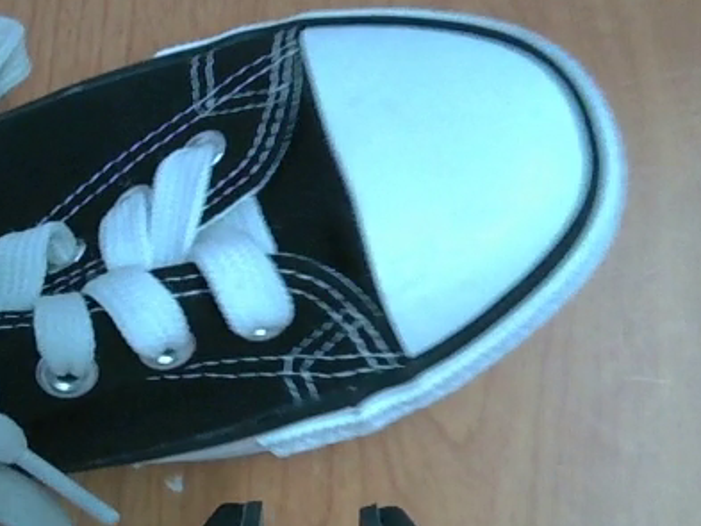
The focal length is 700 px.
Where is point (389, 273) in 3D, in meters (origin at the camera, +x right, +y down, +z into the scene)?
(0.007, 0.002, 0.121)

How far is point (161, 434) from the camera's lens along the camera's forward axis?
0.409 feet

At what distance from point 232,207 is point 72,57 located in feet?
0.278

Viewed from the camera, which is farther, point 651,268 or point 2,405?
point 651,268

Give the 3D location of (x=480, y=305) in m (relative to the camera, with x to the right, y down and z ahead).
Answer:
(0.023, 0.008, 0.127)

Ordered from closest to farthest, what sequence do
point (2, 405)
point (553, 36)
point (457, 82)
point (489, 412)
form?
1. point (2, 405)
2. point (457, 82)
3. point (489, 412)
4. point (553, 36)

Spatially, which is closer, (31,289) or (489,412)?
(31,289)

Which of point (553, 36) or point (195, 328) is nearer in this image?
point (195, 328)

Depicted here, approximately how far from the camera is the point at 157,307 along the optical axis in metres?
0.111

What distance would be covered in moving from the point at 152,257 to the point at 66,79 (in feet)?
0.269

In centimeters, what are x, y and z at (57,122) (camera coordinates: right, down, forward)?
(-6.1, -3.0, 14.4)

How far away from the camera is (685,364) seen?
0.529 ft

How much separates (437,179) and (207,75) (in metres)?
0.053

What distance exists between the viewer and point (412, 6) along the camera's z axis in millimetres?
185

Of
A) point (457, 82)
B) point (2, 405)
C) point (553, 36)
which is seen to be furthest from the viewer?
point (553, 36)

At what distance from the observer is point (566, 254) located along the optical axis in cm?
13.0

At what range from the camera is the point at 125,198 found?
130 mm

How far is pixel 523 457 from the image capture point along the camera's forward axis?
155 millimetres

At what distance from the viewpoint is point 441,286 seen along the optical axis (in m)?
0.124

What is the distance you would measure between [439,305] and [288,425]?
0.036 metres

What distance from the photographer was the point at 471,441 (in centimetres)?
15.6

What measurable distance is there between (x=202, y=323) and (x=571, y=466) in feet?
0.296
